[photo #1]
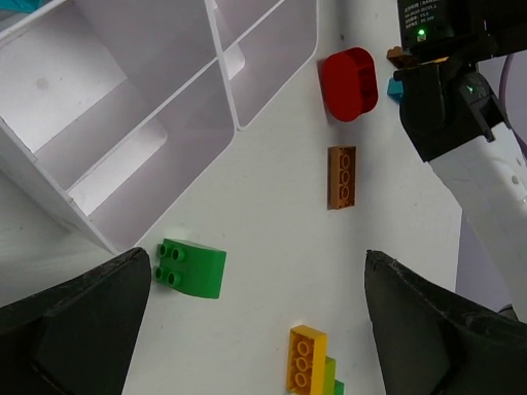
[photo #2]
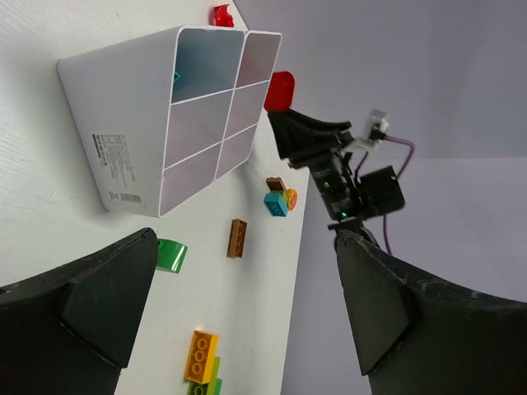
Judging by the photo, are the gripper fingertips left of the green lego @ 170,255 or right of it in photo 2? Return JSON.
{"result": "right"}
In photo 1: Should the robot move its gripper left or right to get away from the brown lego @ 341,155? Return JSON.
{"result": "left"}
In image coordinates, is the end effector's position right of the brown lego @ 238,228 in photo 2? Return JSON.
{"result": true}
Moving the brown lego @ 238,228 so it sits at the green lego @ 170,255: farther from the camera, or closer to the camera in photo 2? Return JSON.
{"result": "closer"}
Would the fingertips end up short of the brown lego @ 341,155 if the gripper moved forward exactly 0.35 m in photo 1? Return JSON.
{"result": false}
